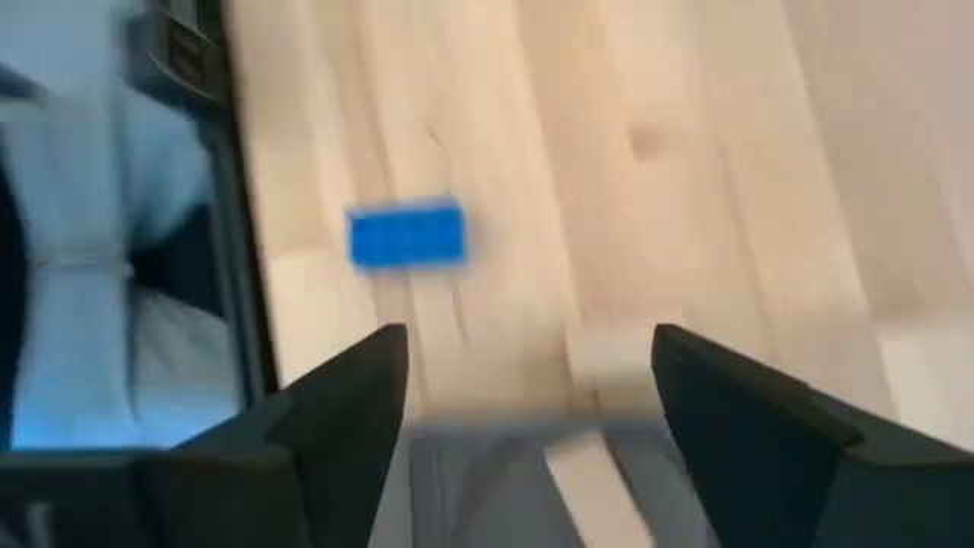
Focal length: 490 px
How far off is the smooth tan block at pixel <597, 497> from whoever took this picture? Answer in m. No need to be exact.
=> That's 0.27 meters.
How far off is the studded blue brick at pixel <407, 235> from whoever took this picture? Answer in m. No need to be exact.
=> That's 0.28 meters.
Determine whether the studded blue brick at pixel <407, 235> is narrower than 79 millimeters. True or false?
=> True
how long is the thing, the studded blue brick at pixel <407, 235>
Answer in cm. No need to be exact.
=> It comes to about 7 centimeters.
